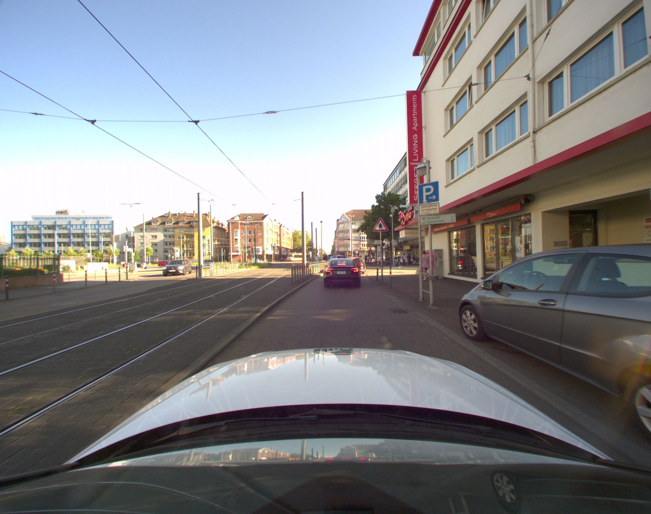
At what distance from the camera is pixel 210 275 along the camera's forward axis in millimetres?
19319

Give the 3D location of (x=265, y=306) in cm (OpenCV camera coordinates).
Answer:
(-189, 146, 710)

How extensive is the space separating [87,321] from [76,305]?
4135 millimetres

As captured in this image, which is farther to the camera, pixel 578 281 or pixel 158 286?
pixel 158 286

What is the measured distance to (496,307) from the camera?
3.61 m

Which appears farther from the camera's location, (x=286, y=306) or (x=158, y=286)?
(x=158, y=286)

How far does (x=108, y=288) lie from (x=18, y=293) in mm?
3351

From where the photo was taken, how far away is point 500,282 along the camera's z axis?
376 centimetres

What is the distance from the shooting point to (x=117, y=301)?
8.88m

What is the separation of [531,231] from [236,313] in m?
9.29

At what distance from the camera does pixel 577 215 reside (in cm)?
846

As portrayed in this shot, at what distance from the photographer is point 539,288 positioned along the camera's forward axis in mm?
2933

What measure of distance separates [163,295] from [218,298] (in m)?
2.77

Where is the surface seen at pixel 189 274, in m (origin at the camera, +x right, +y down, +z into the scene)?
(-13.79, 1.85, 23.88)

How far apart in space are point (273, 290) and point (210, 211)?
49876mm

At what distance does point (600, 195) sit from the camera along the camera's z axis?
231 inches

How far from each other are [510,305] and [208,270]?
1975cm

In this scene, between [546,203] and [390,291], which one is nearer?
[546,203]

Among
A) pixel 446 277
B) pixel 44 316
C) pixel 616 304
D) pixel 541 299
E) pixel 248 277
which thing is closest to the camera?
pixel 616 304

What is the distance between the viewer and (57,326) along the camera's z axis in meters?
5.58

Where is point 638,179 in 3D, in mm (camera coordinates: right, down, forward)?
(6487, -1584, 5123)

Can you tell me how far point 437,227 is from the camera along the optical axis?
45.9 feet

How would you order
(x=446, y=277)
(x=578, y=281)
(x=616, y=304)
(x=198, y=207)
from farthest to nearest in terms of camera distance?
(x=198, y=207)
(x=446, y=277)
(x=578, y=281)
(x=616, y=304)
